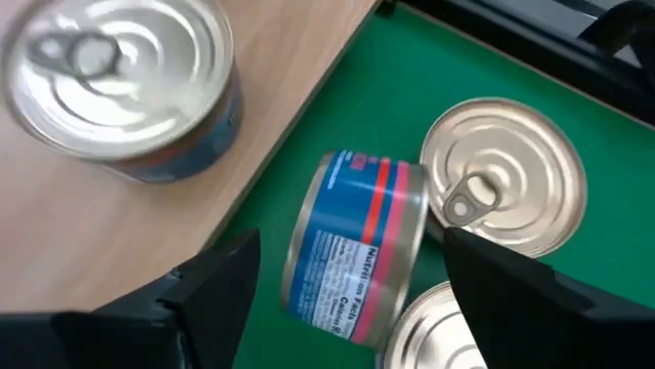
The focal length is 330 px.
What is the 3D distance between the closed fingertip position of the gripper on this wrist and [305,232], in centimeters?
2.2

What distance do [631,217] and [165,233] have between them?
0.900ft

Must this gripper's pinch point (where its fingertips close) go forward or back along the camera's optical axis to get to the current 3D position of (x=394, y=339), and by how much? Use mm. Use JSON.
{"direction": "forward", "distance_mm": 39}

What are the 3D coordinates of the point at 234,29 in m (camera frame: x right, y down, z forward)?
(-0.052, -0.087, 0.187)

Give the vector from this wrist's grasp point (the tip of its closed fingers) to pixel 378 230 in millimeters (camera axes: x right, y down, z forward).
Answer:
(8, -2, 10)

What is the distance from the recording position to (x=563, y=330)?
0.211ft

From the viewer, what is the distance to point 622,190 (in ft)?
0.70

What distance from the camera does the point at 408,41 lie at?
24.2cm

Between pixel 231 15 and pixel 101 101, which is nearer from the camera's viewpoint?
pixel 101 101

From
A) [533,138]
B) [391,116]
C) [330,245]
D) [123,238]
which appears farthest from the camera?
[391,116]

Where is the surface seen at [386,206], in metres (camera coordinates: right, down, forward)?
(0.022, 0.008, 0.123)

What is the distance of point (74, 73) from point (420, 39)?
0.21 meters

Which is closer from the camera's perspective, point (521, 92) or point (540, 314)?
point (540, 314)

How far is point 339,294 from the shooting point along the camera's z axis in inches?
4.70

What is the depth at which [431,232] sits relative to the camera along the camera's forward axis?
17.8 centimetres

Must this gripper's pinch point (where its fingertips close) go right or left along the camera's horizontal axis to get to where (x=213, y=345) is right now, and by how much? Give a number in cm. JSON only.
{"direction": "left", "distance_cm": 3.5}

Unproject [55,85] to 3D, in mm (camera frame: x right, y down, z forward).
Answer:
(-105, -38, 128)

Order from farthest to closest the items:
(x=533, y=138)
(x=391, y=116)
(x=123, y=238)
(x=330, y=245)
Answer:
(x=391, y=116)
(x=533, y=138)
(x=123, y=238)
(x=330, y=245)

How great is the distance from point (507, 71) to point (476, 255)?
19.8 cm

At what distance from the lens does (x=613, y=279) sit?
0.648ft

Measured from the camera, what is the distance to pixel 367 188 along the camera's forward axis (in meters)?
0.13

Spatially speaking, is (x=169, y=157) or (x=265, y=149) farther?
(x=265, y=149)

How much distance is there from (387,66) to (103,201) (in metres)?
0.19

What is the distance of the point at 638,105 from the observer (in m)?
0.23

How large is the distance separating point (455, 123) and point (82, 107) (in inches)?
6.75

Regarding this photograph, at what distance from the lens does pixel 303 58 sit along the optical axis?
0.18m

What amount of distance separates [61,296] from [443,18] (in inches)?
11.16
